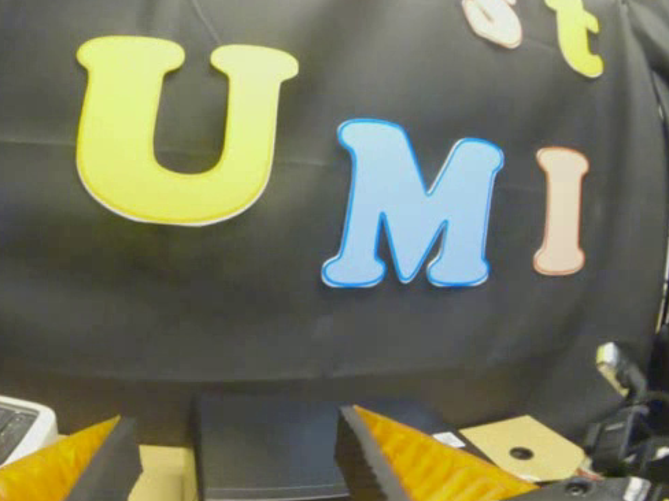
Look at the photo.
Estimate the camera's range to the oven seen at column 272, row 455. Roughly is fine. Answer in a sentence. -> Measured from the camera, the oven seen at column 272, row 455 is 17 inches away.
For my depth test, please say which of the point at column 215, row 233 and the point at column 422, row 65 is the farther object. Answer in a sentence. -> When the point at column 215, row 233 and the point at column 422, row 65 are compared by camera distance, the farther is the point at column 422, row 65.
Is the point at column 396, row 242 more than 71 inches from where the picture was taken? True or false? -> False.
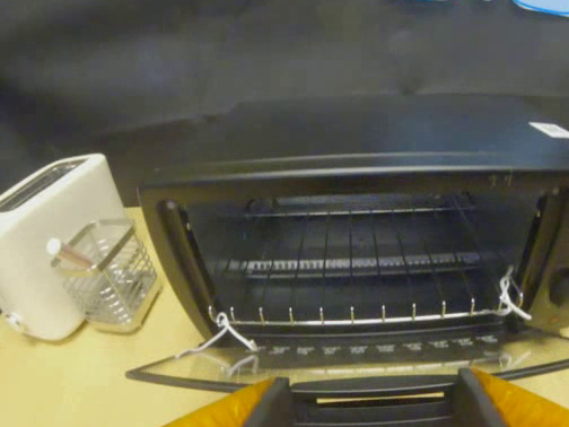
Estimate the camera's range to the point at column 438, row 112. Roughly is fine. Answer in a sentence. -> Measured from the camera, the point at column 438, row 112 is 12 inches away.
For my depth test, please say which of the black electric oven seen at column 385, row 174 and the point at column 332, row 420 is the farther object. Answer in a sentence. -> When the black electric oven seen at column 385, row 174 and the point at column 332, row 420 are compared by camera distance, the farther is the black electric oven seen at column 385, row 174.
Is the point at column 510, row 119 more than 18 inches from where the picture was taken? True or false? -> False.
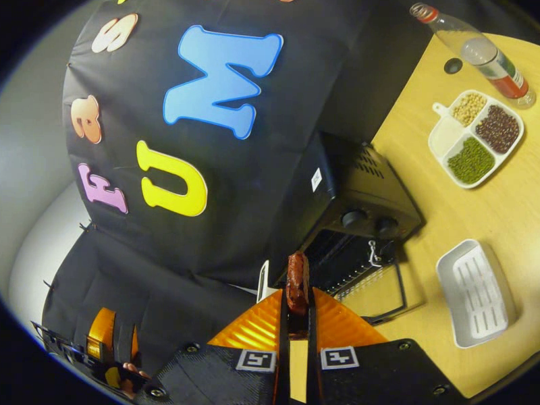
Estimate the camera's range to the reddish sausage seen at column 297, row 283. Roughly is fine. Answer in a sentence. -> Measured from the camera, the reddish sausage seen at column 297, row 283 is 4 inches away.
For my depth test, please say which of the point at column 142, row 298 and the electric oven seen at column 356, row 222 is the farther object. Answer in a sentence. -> When the point at column 142, row 298 and the electric oven seen at column 356, row 222 are compared by camera distance, the farther is the point at column 142, row 298.
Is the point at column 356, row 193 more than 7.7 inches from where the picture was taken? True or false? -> True.
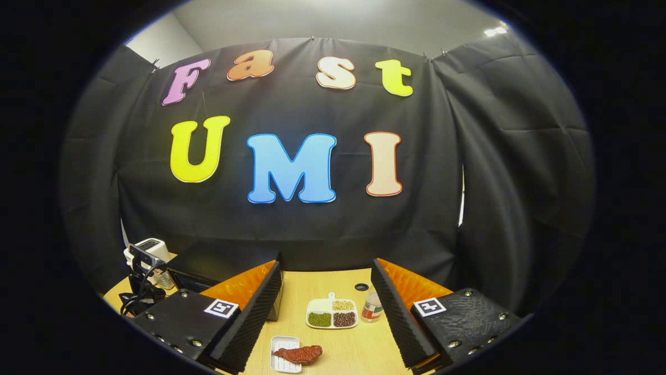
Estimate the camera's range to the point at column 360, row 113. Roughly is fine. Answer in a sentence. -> Measured from the camera, the point at column 360, row 113 is 29 inches away.
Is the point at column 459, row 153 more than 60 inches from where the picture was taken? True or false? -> False.
